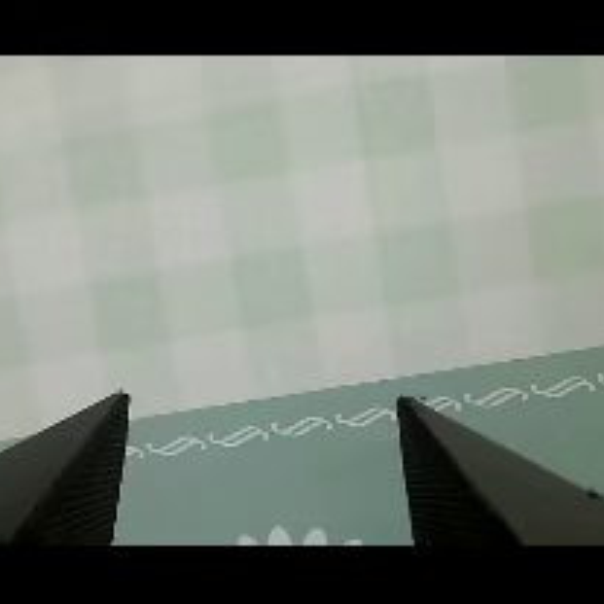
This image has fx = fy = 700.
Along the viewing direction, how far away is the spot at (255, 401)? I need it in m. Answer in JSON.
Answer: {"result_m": 0.379}
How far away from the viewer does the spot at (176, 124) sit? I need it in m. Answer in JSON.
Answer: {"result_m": 0.370}
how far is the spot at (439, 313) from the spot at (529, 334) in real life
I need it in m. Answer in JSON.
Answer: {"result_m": 0.049}
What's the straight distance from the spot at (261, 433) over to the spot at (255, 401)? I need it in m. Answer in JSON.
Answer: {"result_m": 0.018}
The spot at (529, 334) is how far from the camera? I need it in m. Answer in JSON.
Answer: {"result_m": 0.375}
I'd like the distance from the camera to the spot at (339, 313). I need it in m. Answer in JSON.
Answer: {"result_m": 0.375}
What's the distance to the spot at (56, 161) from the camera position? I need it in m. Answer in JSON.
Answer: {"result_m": 0.372}
